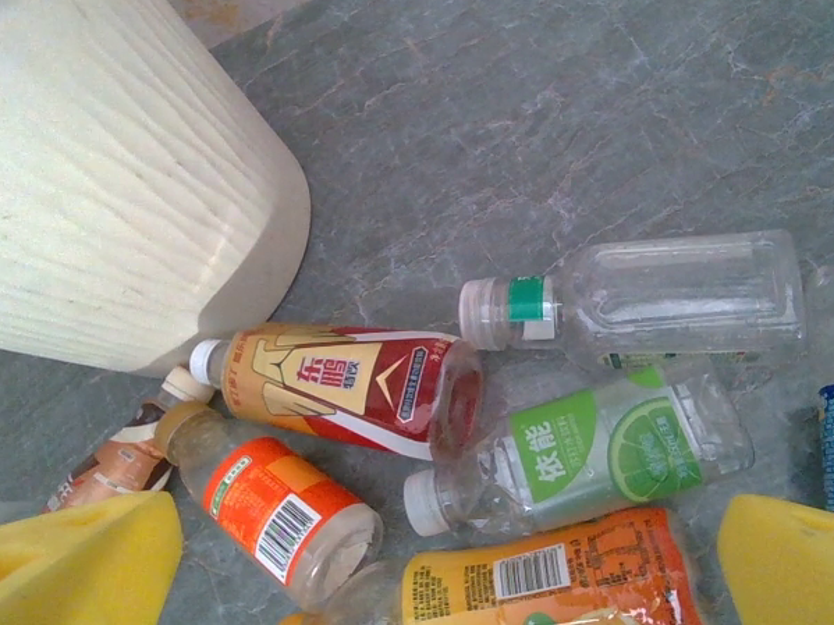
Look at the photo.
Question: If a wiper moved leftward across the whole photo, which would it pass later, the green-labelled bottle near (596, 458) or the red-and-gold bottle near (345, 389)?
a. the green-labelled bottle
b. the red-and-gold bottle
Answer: b

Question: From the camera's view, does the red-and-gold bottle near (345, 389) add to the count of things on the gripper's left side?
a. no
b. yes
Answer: b

